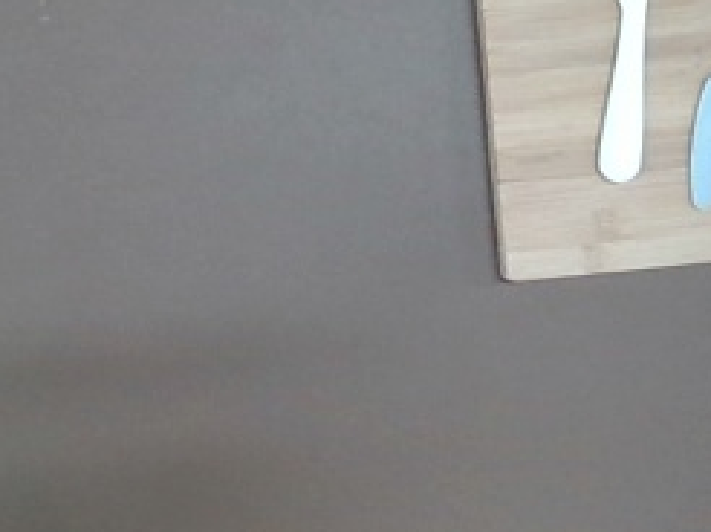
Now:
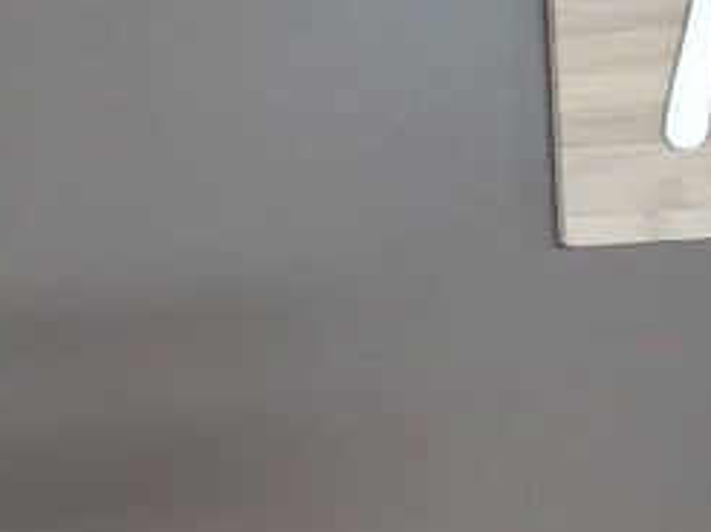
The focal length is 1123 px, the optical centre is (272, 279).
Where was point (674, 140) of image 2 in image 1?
[608, 173]
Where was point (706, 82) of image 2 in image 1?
[636, 116]
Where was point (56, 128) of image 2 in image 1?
[2, 181]
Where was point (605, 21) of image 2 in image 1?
[536, 60]
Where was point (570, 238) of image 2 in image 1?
[512, 273]
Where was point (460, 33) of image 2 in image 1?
[396, 75]
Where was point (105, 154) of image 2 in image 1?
[51, 205]
